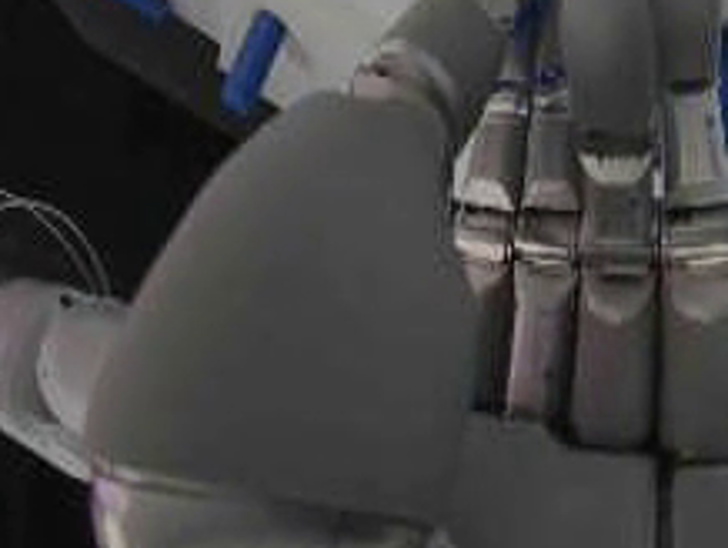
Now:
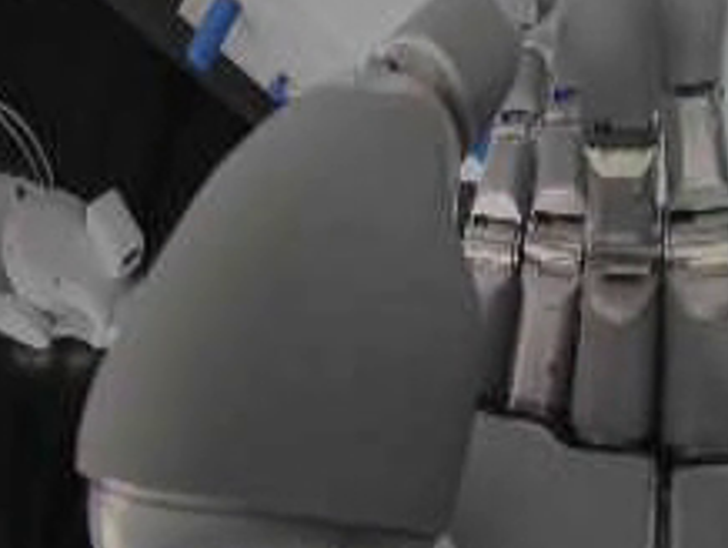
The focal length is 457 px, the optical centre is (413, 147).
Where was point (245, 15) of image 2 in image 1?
[291, 36]
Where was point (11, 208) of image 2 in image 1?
[54, 319]
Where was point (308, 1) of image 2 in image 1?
out of view
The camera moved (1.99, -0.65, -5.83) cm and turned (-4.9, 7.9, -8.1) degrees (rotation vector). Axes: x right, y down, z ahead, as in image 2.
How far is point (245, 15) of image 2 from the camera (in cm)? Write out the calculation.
In image 1: (291, 36)
Lens distortion: too large to triangulate
Depth ≈ 25.7 cm
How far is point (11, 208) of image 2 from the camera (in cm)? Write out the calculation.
In image 1: (54, 319)
Lens distortion: too large to triangulate
Depth ≈ 31.9 cm
